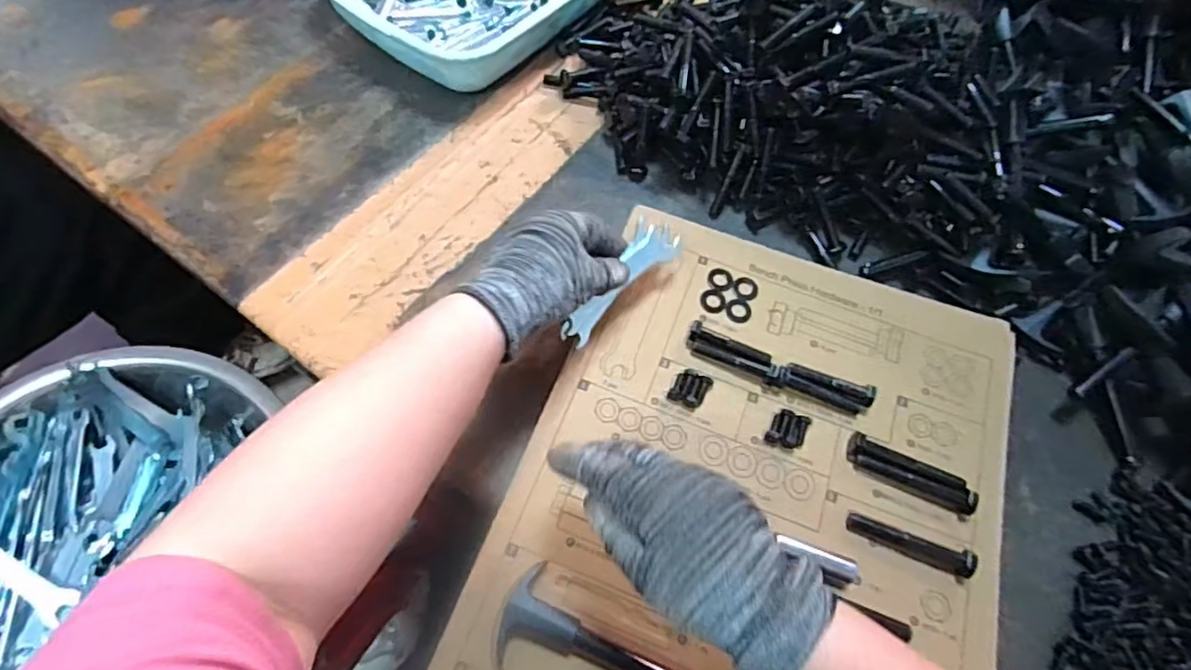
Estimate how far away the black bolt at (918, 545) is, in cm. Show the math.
Opposite edges: (845, 524), (976, 568)
Actual span ≈ 8.5 cm
Span in pixels = √((976 − 845)² + (568 − 524)²) = 138 px
Focal length ≈ 620 px
Distance = focal length × actual span ÷ span in pixels = 620 × 8.5 ÷ 138 = 38.2 cm
